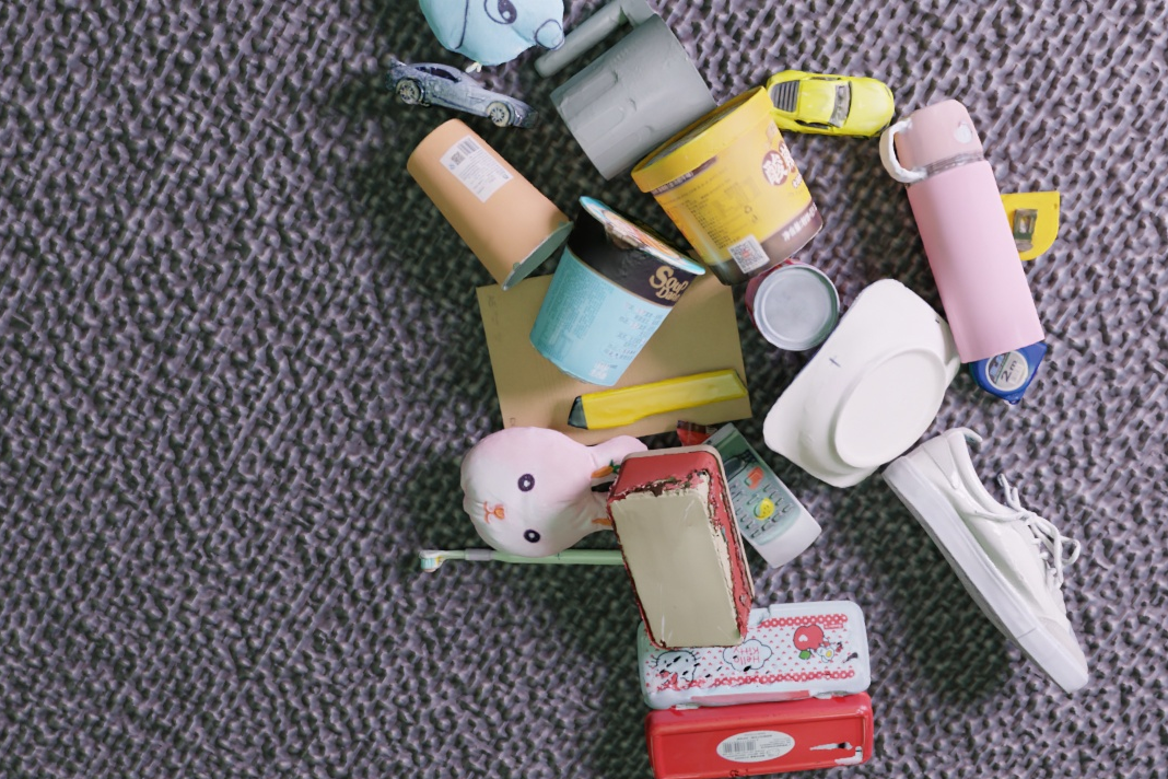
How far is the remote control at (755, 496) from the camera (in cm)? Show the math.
Opposite edges: (704, 441), (801, 553)
Actual size across the view ≈ 12.5 cm
Size in the image = √((801 − 704)² + (553 − 441)²) = 148 px
Focal length ≈ 1000 px
Depth = focal length × actual size / size in the image = 1000 × 12.5 / 148 = 84.5 cm
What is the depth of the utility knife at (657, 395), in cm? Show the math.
Opposite edges: (568, 416), (744, 384)
Actual size across the view ≈ 14.9 cm
Size in the image = √((744 − 568)² + (416 − 384)²) = 179 px
Depth = focal length × actual size / size in the image = 1000 × 14.9 / 179 = 83.2 cm
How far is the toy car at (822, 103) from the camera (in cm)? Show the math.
Opposite edges: (770, 99), (894, 111)
Actual size across the view ≈ 9.9 cm
Size in the image = √((894 − 770)² + (111 − 99)²) = 125 px
Depth = focal length × actual size / size in the image = 1000 × 9.9 / 125 = 79.2 cm
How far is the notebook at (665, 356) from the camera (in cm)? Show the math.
Opposite edges: (489, 361), (744, 361)
Actual size across the view ≈ 21.4 cm
Size in the image = 744 − 489 = 255 px
Depth = focal length × actual size / size in the image = 1000 × 21.4 / 255 = 83.9 cm
